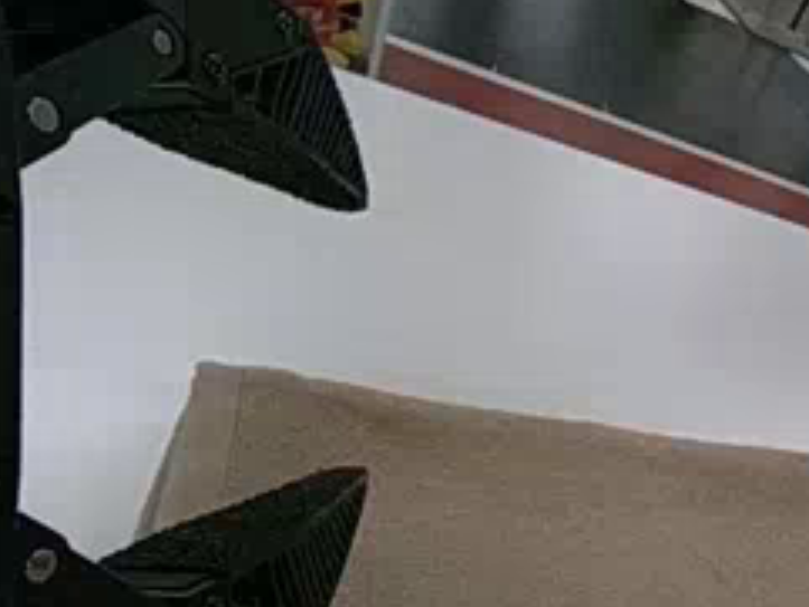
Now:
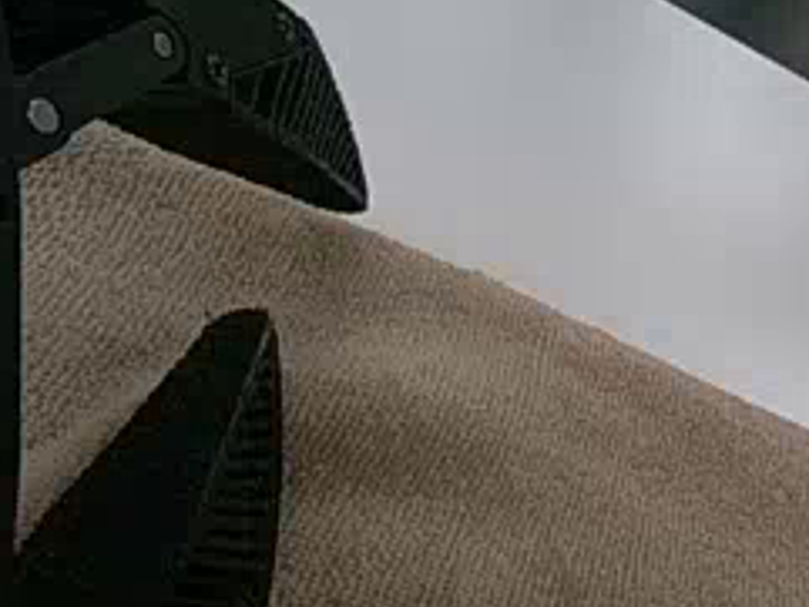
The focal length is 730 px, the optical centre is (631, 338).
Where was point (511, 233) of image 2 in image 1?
[581, 364]
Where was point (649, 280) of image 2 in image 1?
[660, 376]
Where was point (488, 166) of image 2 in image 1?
[556, 326]
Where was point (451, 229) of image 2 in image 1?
[551, 369]
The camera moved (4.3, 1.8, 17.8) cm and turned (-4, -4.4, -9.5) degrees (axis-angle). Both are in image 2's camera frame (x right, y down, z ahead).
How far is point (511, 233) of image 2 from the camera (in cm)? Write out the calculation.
Same point in image 1: (581, 364)
Lens distortion: small
Without the rotation = (581, 364) rotated by (4, 4.4, 9.5) degrees = (638, 309)
Disparity in x = 638 - 511 = 127 px
Pixels from centre = 638 - 631 = 7 px
Depth = (focal length · move right - pixels from centre · move ahead) / disparity = (730 · 4.3 - 7 · 17.8) / 127 = (3139 - 124.6) / 127 = 3014.4 / 127 = 23.7 cm
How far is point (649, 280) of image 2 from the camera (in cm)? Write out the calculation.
Same point in image 1: (660, 376)
Lens distortion: small
Without the rotation = (660, 376) rotated by (4, 4.4, 9.5) degrees = (714, 334)
Disparity in x = 714 - 649 = 65 px
Pixels from centre = 714 - 631 = 83 px
Depth = (focal length · move right - pixels from centre · move ahead) / disparity = (730 · 4.3 - 83 · 17.8) / 65 = (3139 - 1477.4) / 65 = 1661.6 / 65 = 25.6 cm
